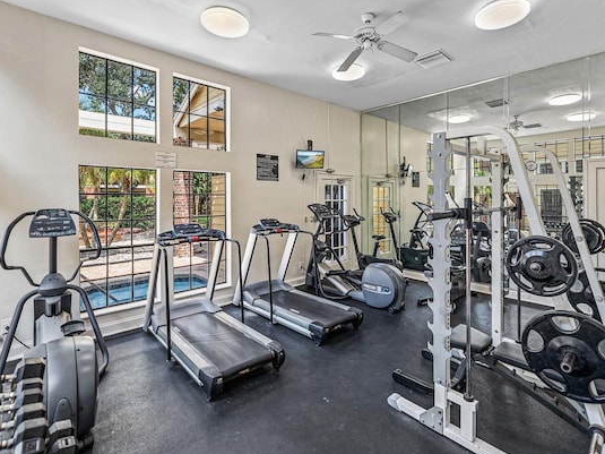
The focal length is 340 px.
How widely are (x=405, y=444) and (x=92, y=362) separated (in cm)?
217

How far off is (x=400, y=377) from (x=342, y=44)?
153 inches

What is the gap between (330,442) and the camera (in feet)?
7.44

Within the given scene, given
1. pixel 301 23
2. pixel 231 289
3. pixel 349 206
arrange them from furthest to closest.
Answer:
pixel 349 206 > pixel 231 289 > pixel 301 23

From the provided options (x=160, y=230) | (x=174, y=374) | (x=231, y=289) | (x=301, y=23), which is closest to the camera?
(x=174, y=374)

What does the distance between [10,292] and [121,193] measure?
5.07 ft

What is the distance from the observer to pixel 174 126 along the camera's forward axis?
4.87 meters

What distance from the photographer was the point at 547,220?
15.6ft

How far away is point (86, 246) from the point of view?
4.17m

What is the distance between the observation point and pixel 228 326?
12.6ft

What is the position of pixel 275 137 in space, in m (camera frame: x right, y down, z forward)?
(-0.46, -1.54, 5.93)

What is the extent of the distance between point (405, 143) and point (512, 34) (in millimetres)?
3177

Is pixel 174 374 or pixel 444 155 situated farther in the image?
pixel 174 374

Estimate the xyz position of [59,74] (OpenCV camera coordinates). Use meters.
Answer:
(-2.64, -1.66, 3.84)

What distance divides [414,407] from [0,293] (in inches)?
159

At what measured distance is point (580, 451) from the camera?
211cm

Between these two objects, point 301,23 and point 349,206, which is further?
point 349,206

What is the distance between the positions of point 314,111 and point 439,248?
494 cm

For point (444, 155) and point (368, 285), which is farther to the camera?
point (368, 285)

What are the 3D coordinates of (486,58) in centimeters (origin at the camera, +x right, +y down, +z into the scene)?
(253, -230, 459)

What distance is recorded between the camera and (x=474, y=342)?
9.10 ft

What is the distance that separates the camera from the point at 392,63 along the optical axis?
4.81 meters

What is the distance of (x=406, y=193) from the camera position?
23.4 feet
